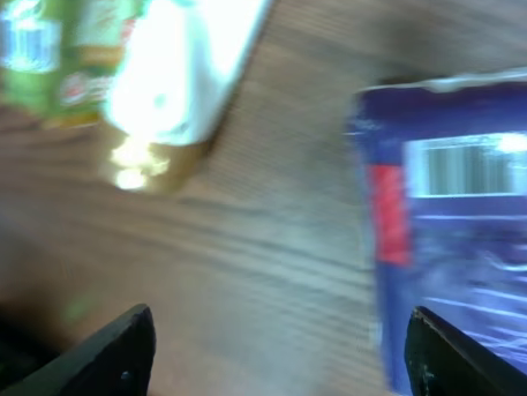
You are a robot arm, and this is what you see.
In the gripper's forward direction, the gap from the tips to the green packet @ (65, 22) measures 9 cm.
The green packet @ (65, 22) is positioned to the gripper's left.
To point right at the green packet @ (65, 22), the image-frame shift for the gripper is up.
